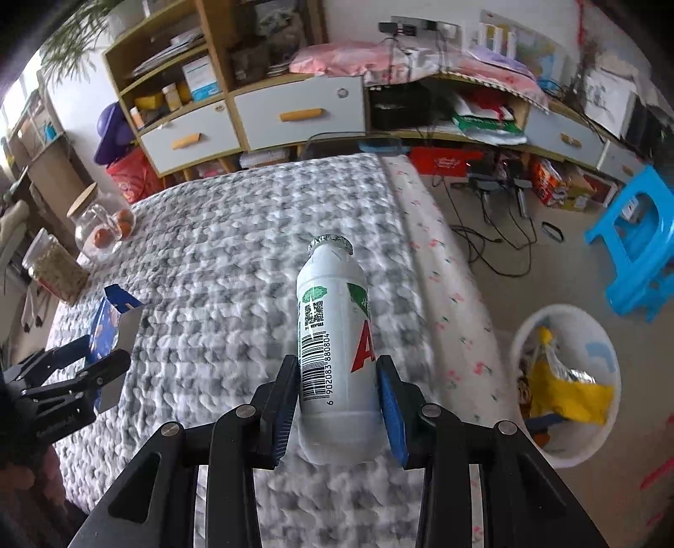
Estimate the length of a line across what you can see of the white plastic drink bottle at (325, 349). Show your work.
Actual size ≈ 3.3 cm
Edges: (298, 350), (373, 348)
Size in the image = √((373 − 298)² + (350 − 348)²) = 75 px
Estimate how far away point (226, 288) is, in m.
0.28
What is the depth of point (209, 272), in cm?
29.2
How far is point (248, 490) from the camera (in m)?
0.05
